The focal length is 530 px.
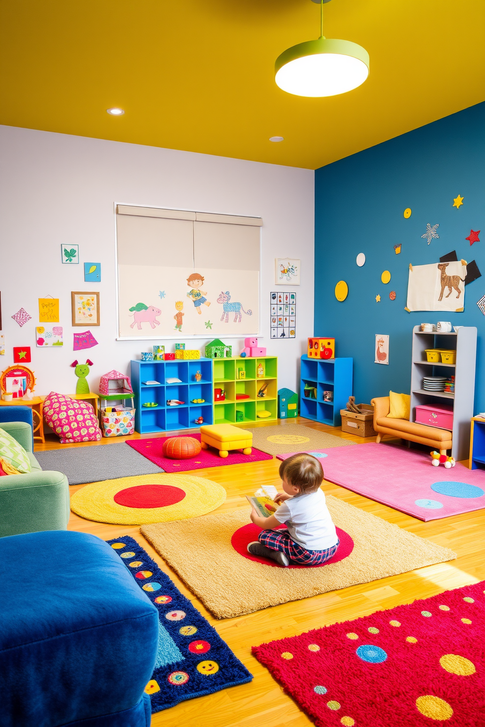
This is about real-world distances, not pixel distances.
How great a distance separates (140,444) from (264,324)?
2337mm

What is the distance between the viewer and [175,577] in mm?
2580

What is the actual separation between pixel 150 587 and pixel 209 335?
13.3ft

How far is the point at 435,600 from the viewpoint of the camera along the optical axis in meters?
2.36

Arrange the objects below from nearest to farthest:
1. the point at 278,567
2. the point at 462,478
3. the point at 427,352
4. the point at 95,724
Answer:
the point at 95,724
the point at 278,567
the point at 462,478
the point at 427,352

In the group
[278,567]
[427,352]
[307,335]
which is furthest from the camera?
[307,335]

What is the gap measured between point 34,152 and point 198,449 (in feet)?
11.0

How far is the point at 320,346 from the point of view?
6391 millimetres

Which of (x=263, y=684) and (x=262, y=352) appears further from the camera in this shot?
(x=262, y=352)

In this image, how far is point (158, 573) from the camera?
101 inches

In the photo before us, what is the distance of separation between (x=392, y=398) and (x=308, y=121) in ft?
9.19

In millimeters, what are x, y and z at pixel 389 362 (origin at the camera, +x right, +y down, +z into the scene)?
(1595, -13, 5727)

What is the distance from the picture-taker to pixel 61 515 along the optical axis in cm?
237

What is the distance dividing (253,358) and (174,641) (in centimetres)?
439

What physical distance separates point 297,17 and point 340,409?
4016 millimetres

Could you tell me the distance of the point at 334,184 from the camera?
6461 mm

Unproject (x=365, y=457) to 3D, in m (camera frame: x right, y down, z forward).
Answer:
(1.10, 0.83, 4.70)

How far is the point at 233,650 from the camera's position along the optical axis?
2.03 m

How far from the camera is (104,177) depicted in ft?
18.3

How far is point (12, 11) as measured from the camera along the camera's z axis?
10.5 feet

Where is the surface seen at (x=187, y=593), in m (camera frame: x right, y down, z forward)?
(-0.25, 1.06, 2.43)

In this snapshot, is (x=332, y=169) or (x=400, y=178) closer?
(x=400, y=178)

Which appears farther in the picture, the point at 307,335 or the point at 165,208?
the point at 307,335
